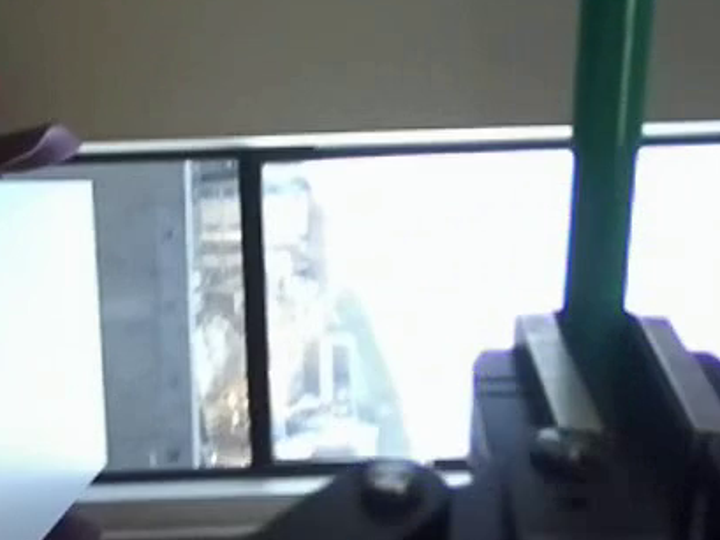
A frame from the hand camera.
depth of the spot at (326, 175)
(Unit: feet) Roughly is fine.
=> 15 ft
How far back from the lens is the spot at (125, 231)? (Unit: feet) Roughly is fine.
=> 15 ft
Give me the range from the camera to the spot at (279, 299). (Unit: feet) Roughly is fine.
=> 15 ft
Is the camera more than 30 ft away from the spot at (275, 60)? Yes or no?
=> no
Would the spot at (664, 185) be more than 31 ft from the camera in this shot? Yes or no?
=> no
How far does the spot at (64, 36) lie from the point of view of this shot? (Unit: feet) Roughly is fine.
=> 13 ft
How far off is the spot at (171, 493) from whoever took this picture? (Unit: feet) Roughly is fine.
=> 15 ft
